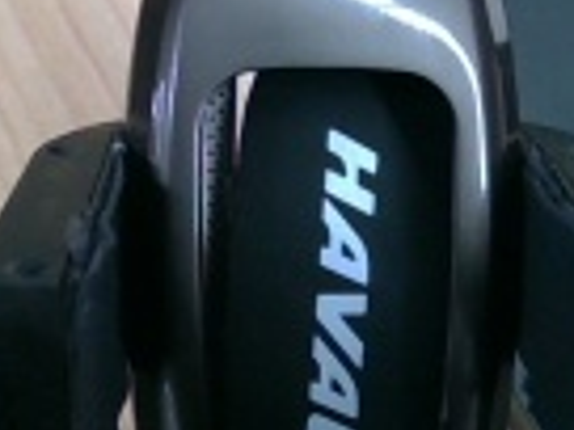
Prompt: Distance of the surface at <348, 73> from camera < 20 cm?
Response: yes

Prompt: Distance of the surface at <550, 297> from camera < 10 cm?
Response: yes

Prompt: Distance of the surface at <99, 35> from camera < 30 cm?
Response: yes

Prompt: Distance of the surface at <158, 174> from camera < 12 cm?
Response: yes

Prompt: Distance of the surface at <183, 35> from camera < 20 cm?
Response: yes

Prompt: Distance of the surface at <246, 330> from camera < 4 cm?
Response: no

Prompt: From the surface at <348, 73>, how far is the surface at <246, 330>?
Response: about 2.6 cm

Prompt: How far into the scene is the surface at <373, 27>, counting from the camera?
Response: about 8.6 cm

